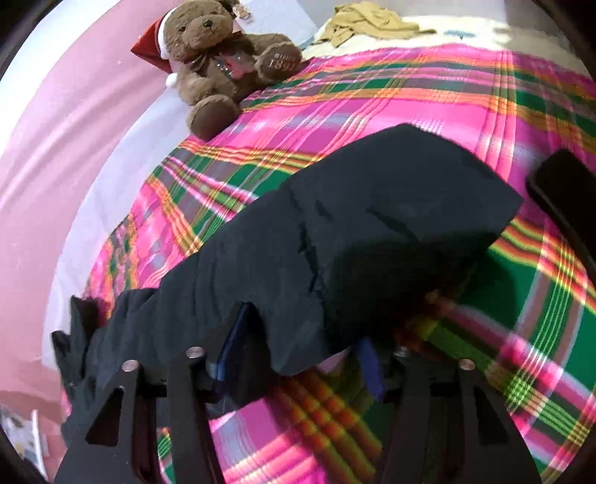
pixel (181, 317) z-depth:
14.2 cm
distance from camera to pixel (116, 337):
15.0 cm
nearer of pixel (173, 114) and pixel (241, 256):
pixel (241, 256)
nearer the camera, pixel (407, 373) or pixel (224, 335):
pixel (407, 373)
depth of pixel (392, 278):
8.6 cm
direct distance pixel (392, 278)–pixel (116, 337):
22.4 cm
